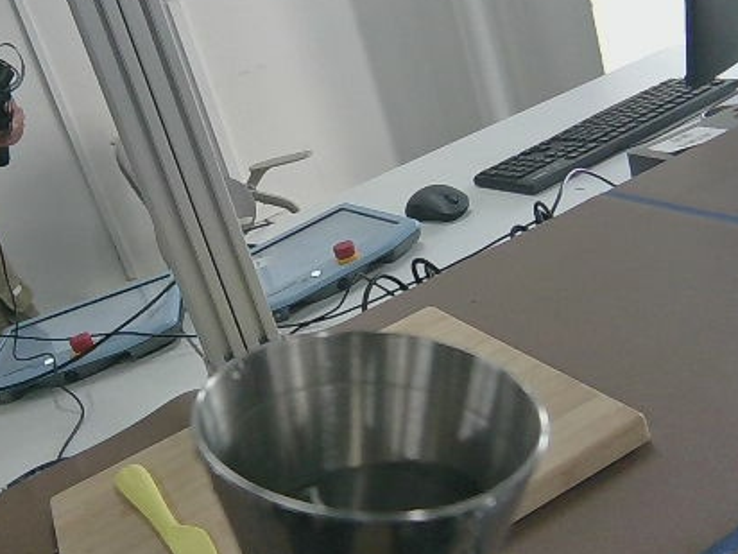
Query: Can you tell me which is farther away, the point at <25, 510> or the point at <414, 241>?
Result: The point at <414, 241>
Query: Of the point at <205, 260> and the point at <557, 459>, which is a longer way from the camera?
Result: The point at <205, 260>
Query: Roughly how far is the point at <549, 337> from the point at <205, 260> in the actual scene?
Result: 268 mm
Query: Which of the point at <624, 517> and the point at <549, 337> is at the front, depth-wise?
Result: The point at <624, 517>
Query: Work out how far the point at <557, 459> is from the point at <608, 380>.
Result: 103 mm
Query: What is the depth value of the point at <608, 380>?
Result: 561 mm
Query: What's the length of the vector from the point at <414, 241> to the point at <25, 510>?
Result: 648 mm
